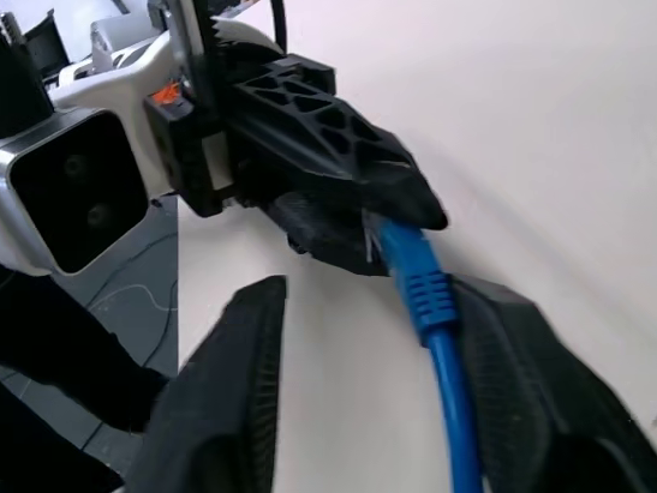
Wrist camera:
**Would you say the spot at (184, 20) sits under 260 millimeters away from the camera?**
yes

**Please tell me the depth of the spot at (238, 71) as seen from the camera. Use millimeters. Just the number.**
151

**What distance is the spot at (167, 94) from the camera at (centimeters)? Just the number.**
14.4

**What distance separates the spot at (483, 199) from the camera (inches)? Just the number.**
8.1

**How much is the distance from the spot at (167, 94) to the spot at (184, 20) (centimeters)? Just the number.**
2.6

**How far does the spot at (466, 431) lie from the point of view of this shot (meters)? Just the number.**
0.079

